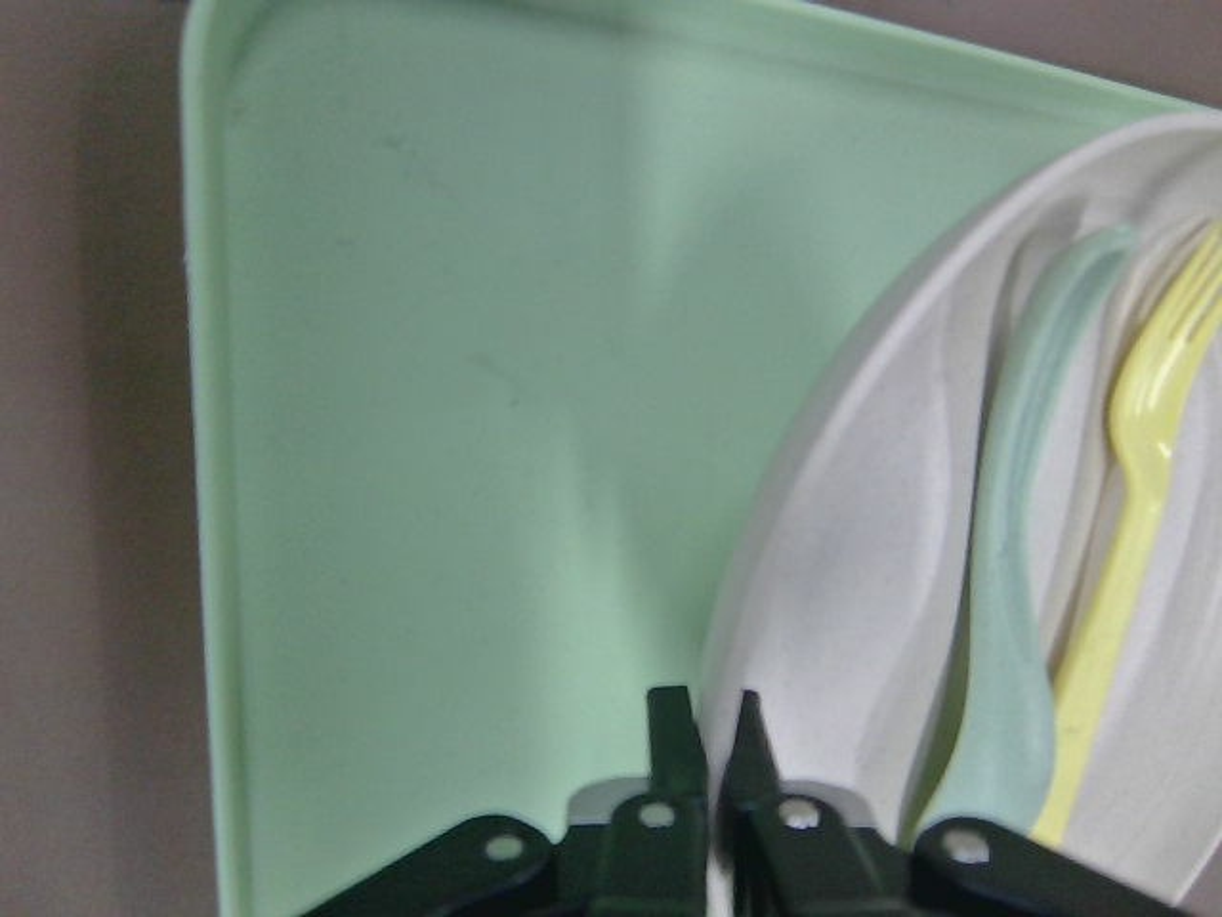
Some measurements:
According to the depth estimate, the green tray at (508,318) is 0.21 metres from the camera.
